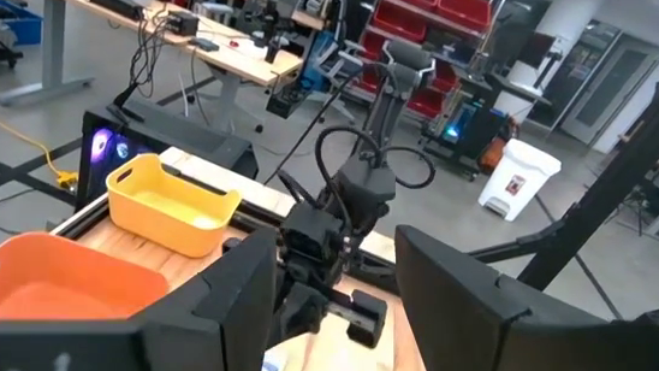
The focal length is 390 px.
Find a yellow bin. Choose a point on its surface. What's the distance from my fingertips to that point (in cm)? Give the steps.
Where the fingertips would meet: pixel (338, 246), depth ≈ 11.0 cm
Yellow bin: pixel (156, 216), depth ≈ 60.3 cm
Ahead = object depth - fingertip depth = 60.3 - 11.0 = 49.3 cm
Right of the fingertips ≈ -23.6 cm
Down from the fingertips ≈ 4.0 cm
Total distance = √(ahead² + right² + down²) = √(49.3² + (-23.6)² + 4.0²) = 54.8 cm
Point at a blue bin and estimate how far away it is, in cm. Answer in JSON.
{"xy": [25, 25], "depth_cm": 293.4}
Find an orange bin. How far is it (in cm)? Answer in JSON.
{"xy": [41, 278], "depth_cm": 50.1}
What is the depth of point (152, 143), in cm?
127.6
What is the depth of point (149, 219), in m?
0.61
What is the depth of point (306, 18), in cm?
400.8
